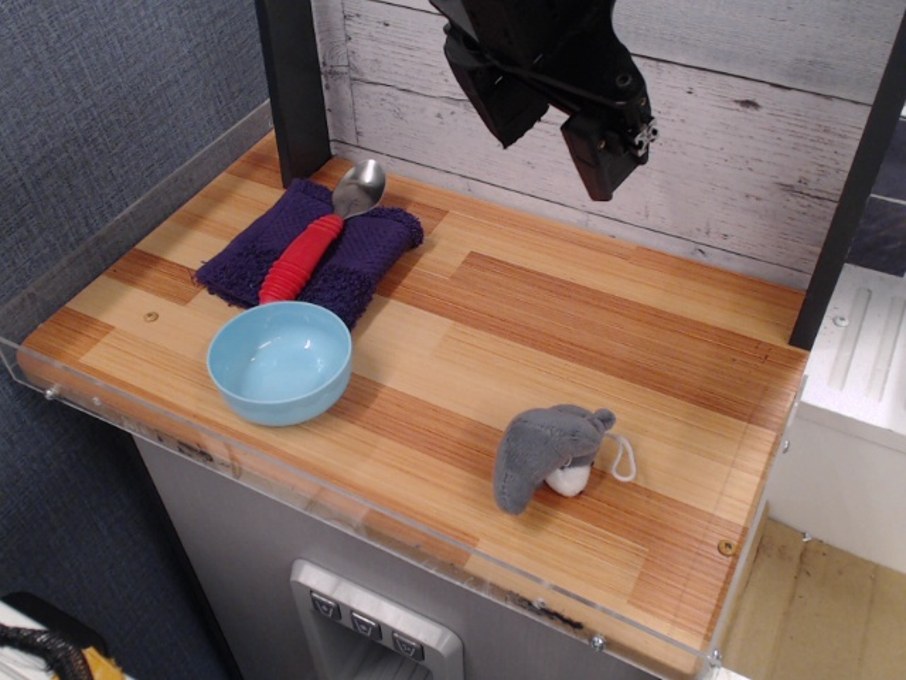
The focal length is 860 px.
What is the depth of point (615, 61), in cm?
27.5
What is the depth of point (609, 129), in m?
0.290
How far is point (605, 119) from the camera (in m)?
0.285
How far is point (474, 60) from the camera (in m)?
0.322
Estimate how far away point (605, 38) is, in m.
0.281
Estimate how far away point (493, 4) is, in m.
0.265
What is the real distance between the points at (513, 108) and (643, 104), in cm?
7.1
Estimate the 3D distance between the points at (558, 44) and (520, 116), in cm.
7.1
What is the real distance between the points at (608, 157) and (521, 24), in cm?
5.6
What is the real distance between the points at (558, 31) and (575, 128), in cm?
3.1
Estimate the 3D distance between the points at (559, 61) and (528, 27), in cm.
1.7
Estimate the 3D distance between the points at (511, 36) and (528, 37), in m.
0.006
